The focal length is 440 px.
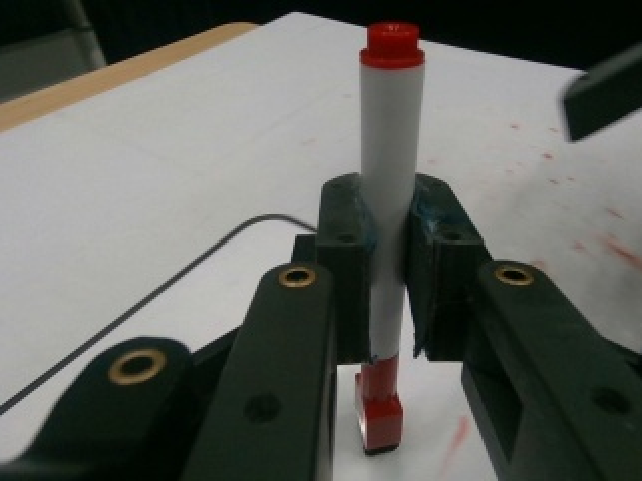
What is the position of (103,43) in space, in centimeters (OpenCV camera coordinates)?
(-72.6, -66.3, 152.1)

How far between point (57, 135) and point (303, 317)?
31.3 cm

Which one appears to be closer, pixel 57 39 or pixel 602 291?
pixel 602 291

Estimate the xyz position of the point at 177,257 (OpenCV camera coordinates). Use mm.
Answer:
(-68, 8, 214)

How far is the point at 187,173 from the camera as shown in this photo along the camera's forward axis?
26.8 cm

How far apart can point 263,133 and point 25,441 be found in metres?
0.212

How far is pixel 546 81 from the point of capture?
342 millimetres

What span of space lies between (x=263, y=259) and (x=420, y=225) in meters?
0.128

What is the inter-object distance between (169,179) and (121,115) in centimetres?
10.3

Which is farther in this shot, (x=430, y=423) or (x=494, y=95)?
(x=494, y=95)

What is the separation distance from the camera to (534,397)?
0.169 ft

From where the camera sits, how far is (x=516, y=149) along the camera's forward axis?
10.60 inches

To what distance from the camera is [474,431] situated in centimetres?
13.8

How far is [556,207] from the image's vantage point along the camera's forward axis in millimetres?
225

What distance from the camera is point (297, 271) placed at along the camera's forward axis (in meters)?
0.075

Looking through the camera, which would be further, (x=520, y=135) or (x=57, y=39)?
(x=57, y=39)

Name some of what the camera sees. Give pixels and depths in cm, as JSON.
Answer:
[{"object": "red-capped white marker", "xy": [390, 189], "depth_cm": 8.8}]

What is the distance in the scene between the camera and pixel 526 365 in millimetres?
54
